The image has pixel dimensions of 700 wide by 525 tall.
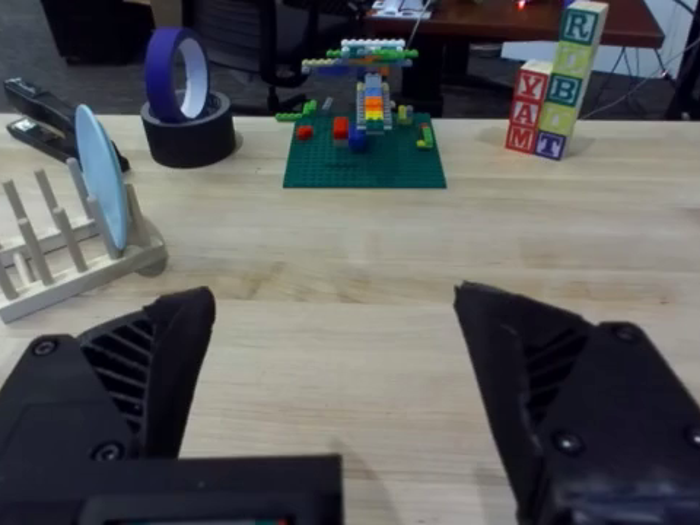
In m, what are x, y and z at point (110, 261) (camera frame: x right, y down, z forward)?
(-0.189, -0.001, 0.413)

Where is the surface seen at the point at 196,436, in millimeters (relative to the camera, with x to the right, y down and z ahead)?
(-92, 104, 318)

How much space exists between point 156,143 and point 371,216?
0.237 meters

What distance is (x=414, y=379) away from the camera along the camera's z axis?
1.150ft

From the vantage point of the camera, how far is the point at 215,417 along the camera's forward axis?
1.075 feet

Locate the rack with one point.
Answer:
[64, 254]

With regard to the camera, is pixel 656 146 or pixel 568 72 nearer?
pixel 568 72

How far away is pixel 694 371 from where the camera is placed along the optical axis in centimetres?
35.8

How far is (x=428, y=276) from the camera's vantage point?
0.428 metres

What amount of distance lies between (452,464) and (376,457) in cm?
4.3

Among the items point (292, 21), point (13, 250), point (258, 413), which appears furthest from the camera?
point (292, 21)

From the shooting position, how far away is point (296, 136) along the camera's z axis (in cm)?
59.9

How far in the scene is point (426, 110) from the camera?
1471mm

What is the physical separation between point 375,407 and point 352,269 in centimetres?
13.1

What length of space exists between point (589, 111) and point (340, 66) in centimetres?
231.0

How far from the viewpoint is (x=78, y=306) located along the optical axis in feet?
1.307

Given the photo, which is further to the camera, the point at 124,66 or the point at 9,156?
the point at 124,66

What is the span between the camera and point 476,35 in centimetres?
125.4
